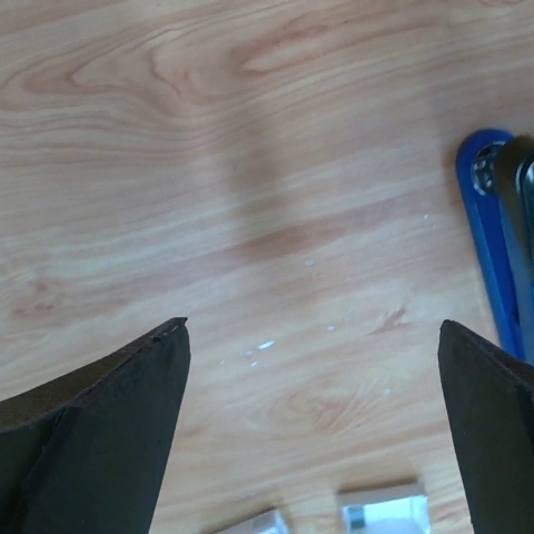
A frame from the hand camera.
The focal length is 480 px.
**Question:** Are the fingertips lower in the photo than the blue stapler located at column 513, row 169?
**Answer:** Yes

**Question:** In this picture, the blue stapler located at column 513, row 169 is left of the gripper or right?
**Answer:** Right

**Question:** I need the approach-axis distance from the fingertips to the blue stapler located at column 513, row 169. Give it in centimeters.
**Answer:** 8.7 cm

